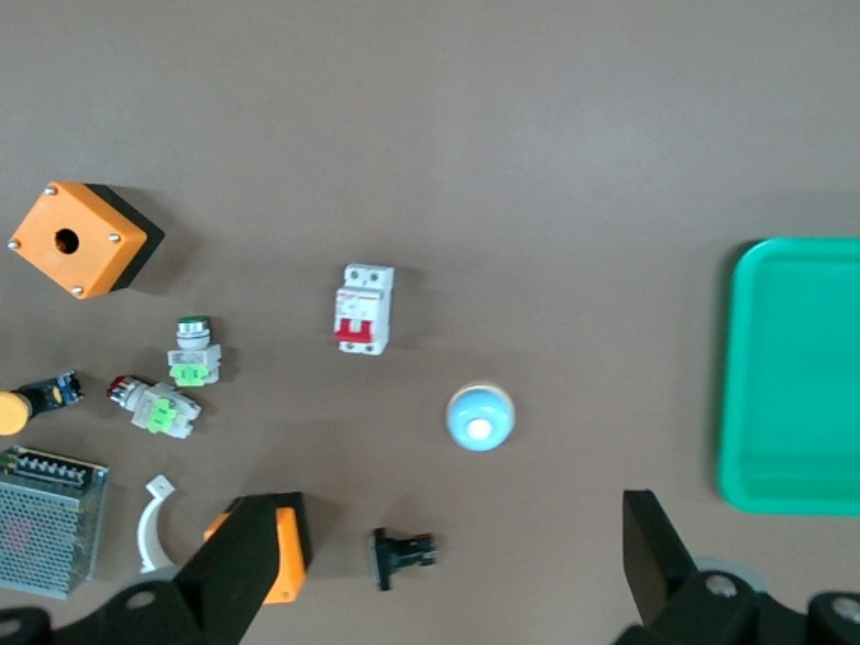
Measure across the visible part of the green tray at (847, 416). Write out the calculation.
Physical size ≈ 26.4 cm
Opposite edges: (844, 513), (850, 240)
Size in the image = sqrt((850 - 844)^2 + (513 - 240)^2) = 273 px
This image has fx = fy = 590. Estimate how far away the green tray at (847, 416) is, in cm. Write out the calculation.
Depth = focal length * physical size / size in the image = 590 * 26.4 / 273 = 57.1 cm
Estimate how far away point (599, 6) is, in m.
0.522
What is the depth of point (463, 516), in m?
0.597
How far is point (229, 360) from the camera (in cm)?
57.7
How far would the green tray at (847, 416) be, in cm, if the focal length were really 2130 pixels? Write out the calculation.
Depth = focal length * physical size / size in the image = 2130 * 26.4 / 273 = 206.0 cm
